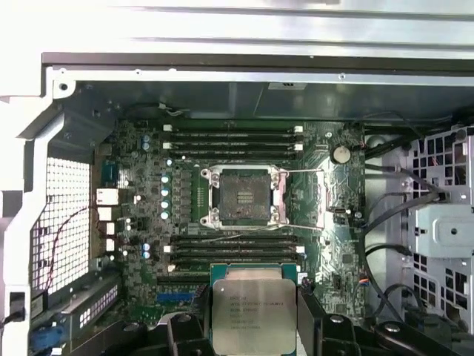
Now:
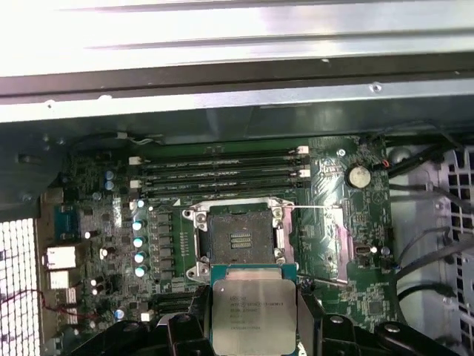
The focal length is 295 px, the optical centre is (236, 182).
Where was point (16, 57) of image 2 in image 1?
[77, 42]
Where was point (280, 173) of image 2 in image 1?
[279, 147]
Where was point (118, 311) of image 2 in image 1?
[145, 245]
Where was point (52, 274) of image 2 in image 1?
[99, 208]
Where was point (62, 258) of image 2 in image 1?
[108, 196]
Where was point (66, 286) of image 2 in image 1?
[109, 219]
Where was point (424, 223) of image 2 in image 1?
[392, 197]
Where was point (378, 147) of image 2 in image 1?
[358, 132]
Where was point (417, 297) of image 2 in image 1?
[381, 254]
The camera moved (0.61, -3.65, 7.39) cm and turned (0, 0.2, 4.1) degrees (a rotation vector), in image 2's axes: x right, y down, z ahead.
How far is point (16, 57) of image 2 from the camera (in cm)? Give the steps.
Match in image 1: (77, 42)
Lens distortion: small
Corrected for the turn = (77, 42) rotated by (0, -0.2, -4.1) degrees = (66, 54)
Disparity in x = 66 - 16 = 50 px
Pixels from centre = 66 - 236 = -170 px
Depth = (focal length * move right - pixels from centre * move ahead) / disparity = (295 * 0.61 - (-170) * 7.39) / 50 = (179.95 - (-1256.3)) / 50 = 1436.25 / 50 = 28.7 cm
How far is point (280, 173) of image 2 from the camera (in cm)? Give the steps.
Match in image 1: (279, 147)
Lens distortion: small
Corrected for the turn = (279, 147) rotated by (0, -0.2, -4.1) degrees = (275, 144)
Disparity in y = 144 - 173 = -29 px
Pixels from centre = 144 - 182 = -38 px
Depth = (focal length * move down - pixels from centre * move ahead) / disparity = (295 * (-3.65) - (-38) * 7.39) / (-29) = (-1076.75 - (-280.82)) / (-29) = -795.93 / (-29) = 27.4 cm
